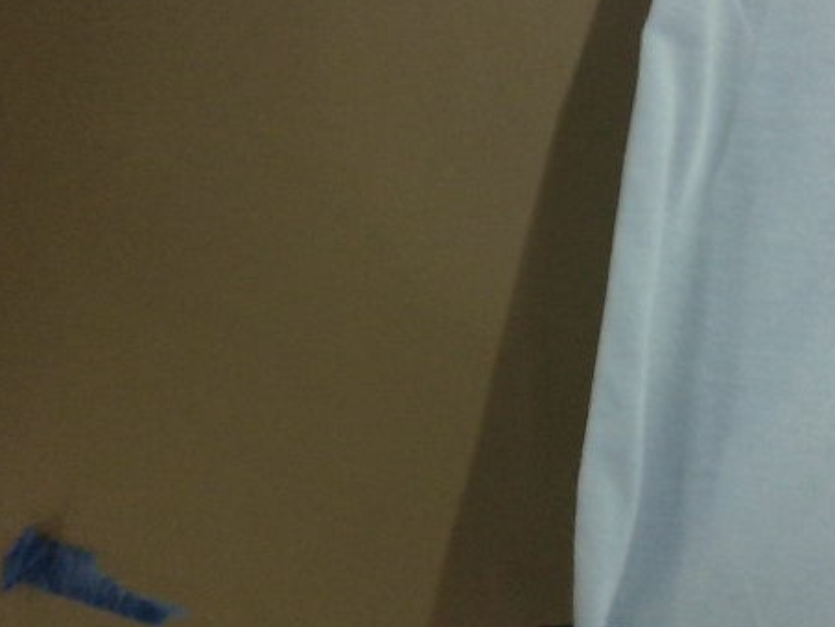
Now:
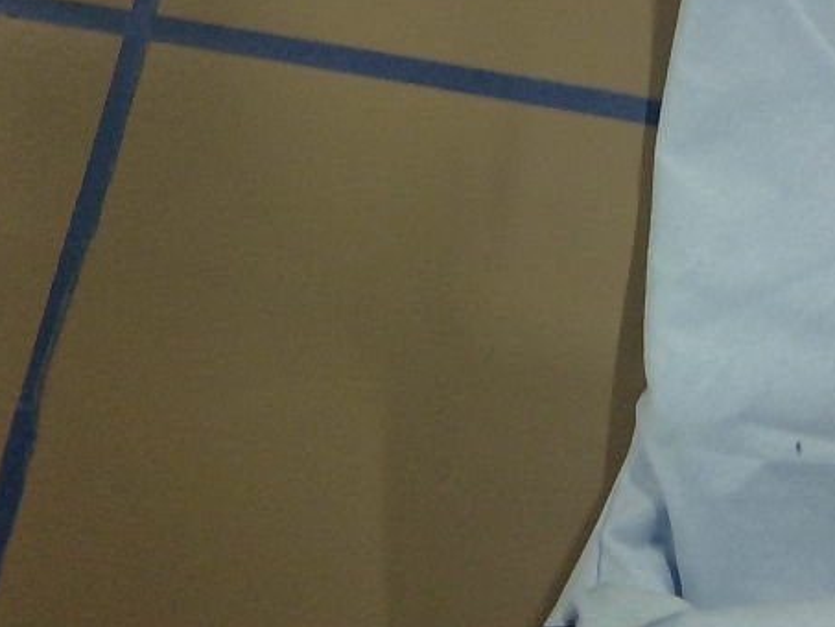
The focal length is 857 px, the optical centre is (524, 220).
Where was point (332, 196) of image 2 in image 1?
out of view
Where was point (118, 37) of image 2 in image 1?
out of view
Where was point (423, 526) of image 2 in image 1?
out of view
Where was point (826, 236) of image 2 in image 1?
out of view
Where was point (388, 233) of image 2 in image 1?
out of view
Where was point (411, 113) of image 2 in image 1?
out of view
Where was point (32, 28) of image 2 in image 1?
out of view
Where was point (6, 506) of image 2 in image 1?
out of view
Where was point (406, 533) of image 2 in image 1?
out of view
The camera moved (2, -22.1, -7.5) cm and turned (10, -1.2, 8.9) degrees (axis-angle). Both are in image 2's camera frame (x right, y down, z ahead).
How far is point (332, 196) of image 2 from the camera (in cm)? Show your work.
In image 1: out of view, so can't triangulate
Estimated depth ≈ 29.9 cm
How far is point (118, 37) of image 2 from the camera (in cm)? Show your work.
In image 1: out of view, so can't triangulate
Estimated depth ≈ 31.2 cm
